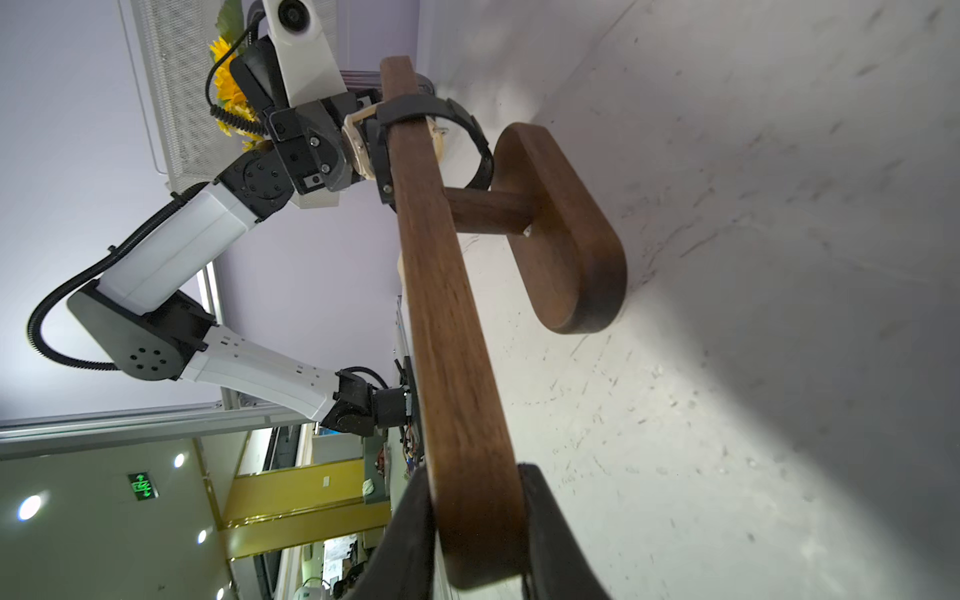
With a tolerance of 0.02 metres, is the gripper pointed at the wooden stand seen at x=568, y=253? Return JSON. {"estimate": false}
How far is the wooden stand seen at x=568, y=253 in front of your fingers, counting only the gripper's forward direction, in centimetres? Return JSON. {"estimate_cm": 6.8}
